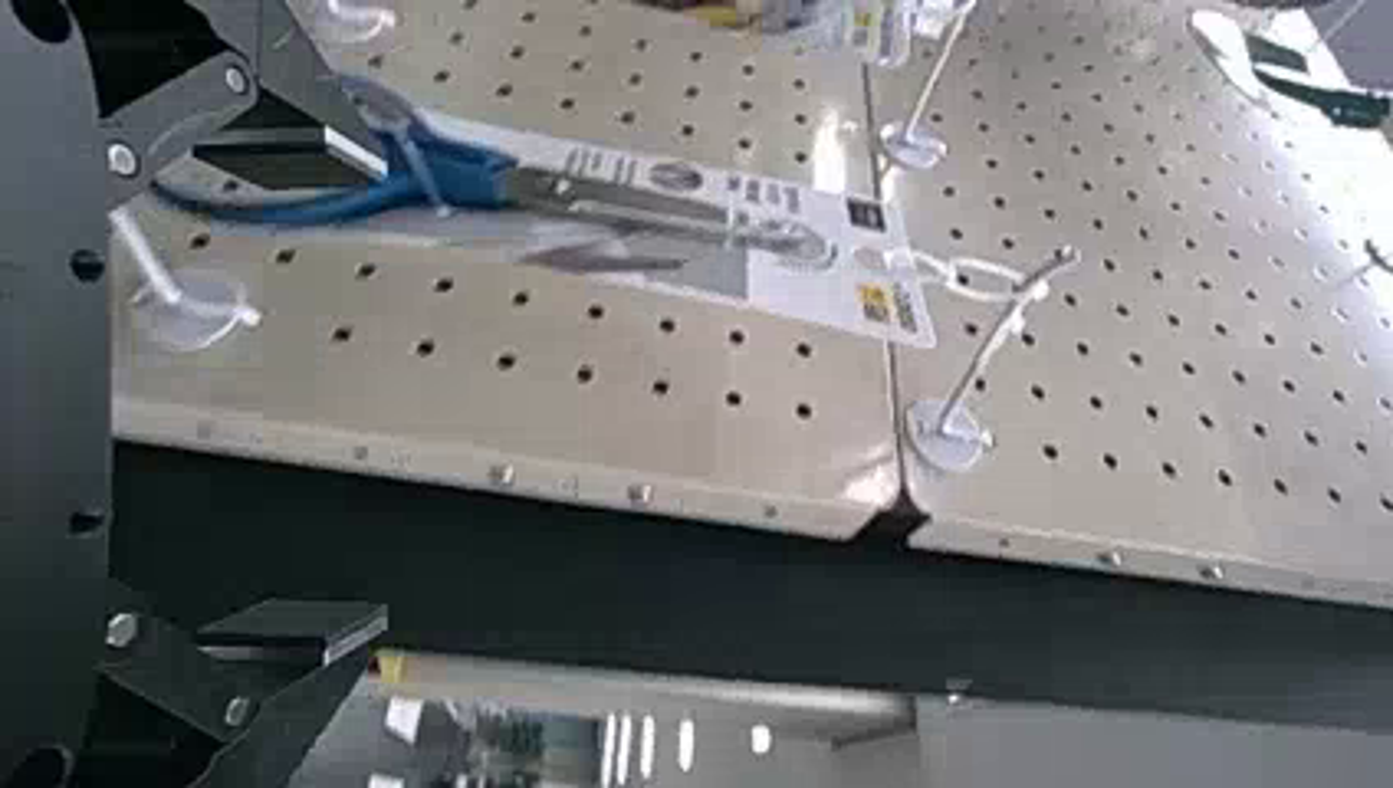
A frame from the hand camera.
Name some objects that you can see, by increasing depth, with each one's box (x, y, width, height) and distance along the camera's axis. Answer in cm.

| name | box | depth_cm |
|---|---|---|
| blue handled pliers | [154, 76, 365, 151] | 18.5 |
| white packaging card | [427, 115, 509, 233] | 20.3 |
| clear plastic hook | [108, 207, 155, 144] | 23.9 |
| clear plastic hook | [907, 246, 174, 227] | 28.8 |
| clear plastic hook | [880, 0, 96, 171] | 37.4 |

